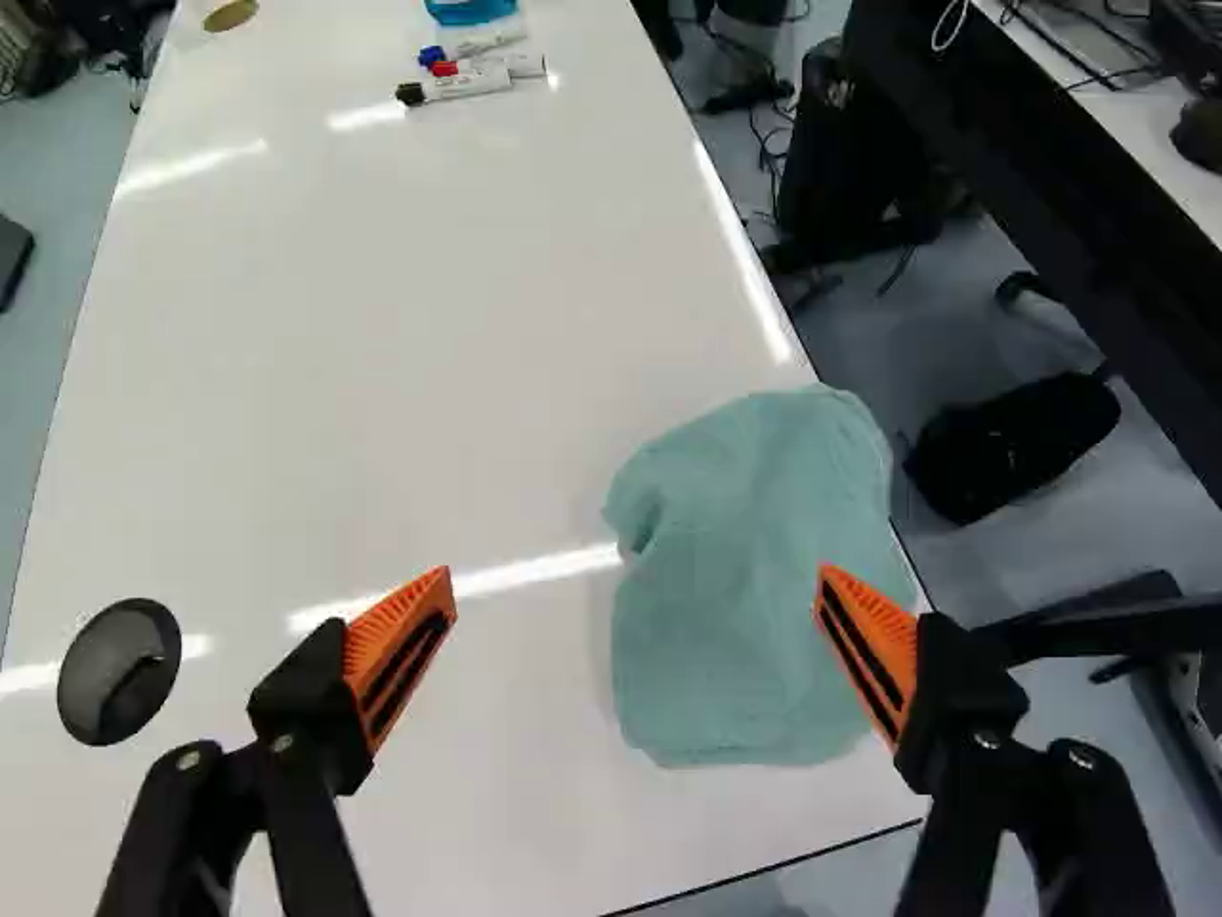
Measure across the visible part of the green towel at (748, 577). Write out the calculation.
Physical size ≈ 15.3 cm
Edge pixels: (618, 583), (910, 570)
Size in the image = sqrt((910 - 618)^2 + (583 - 570)^2) = 292 px
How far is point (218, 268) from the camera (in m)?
0.40
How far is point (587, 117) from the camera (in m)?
0.45
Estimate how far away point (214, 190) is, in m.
0.44
